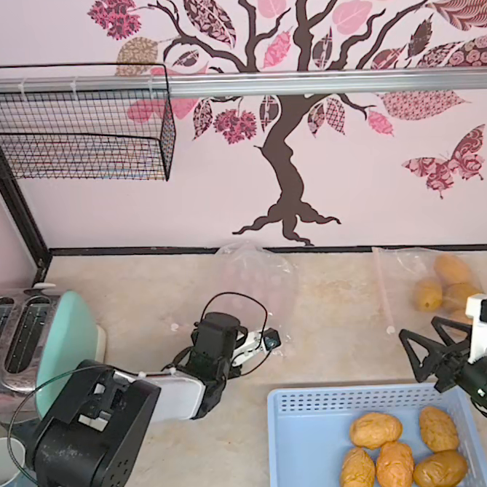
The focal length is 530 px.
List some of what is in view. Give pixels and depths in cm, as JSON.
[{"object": "black wire basket", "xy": [114, 135], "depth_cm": 80.3}]
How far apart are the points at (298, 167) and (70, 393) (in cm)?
74.4
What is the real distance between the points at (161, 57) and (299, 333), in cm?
57.4
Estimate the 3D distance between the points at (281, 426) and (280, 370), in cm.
11.8
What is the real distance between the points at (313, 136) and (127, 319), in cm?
53.7
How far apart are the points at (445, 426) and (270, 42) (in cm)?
72.4
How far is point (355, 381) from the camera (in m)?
1.02
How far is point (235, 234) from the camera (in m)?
1.25
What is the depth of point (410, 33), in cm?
90.8
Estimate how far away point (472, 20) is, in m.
0.89
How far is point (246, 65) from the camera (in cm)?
93.9
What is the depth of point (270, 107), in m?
1.01
